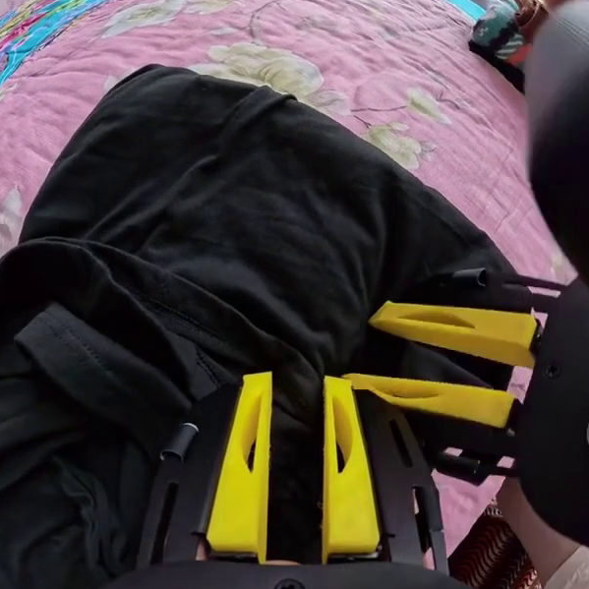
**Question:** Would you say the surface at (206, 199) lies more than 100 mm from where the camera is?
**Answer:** Yes

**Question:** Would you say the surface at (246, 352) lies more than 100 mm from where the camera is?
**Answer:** Yes

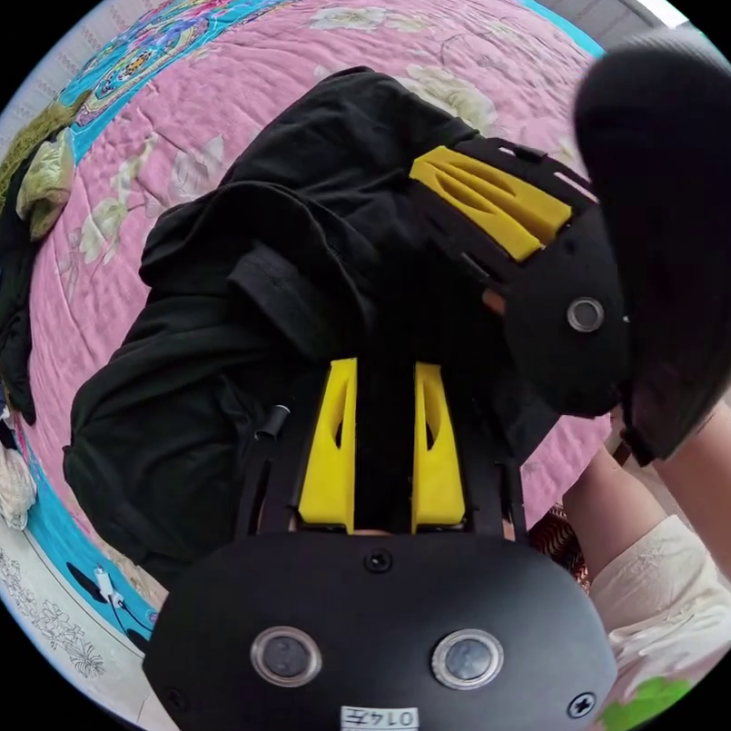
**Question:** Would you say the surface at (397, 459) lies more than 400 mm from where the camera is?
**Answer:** No

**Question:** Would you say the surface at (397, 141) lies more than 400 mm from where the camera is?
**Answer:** No

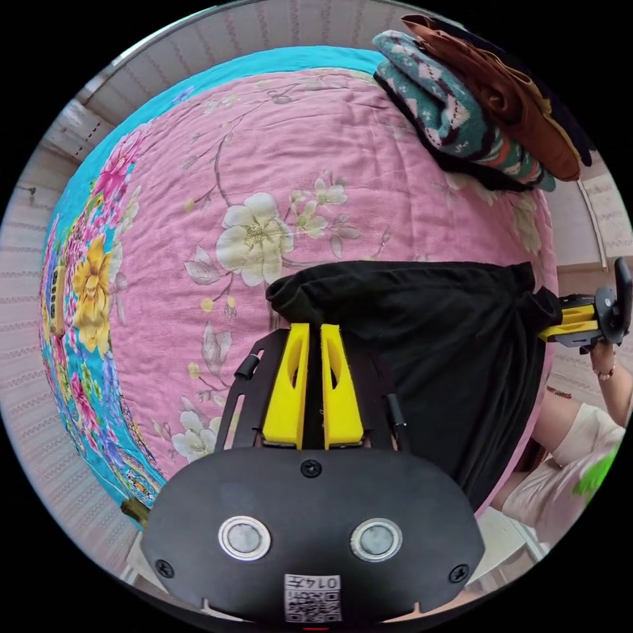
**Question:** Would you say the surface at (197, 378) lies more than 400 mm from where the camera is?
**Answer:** No

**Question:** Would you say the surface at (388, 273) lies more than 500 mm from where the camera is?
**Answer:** No

